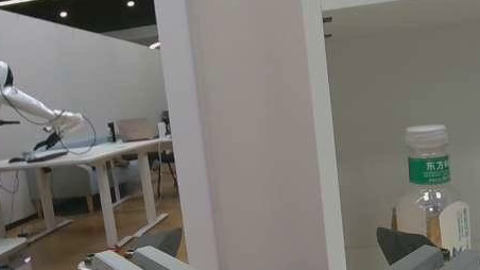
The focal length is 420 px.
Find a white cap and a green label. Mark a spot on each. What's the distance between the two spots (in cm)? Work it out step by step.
White cap: pixel (421, 136), depth ≈ 42.0 cm
Green label: pixel (425, 171), depth ≈ 42.0 cm
Gap in the image plane ≈ 3.6 cm
Depth gap = 42.0 - 42.0 = 0.0 cm
Total distance = sqrt(gap in the image plane^2 + depth gap^2) = sqrt(3.6^2 + 0.0^2) = 3.6 cm
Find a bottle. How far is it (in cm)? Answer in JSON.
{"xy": [430, 211], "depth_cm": 41.3}
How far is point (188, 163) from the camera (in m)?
0.697
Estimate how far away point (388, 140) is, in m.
0.634
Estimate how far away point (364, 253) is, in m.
0.647
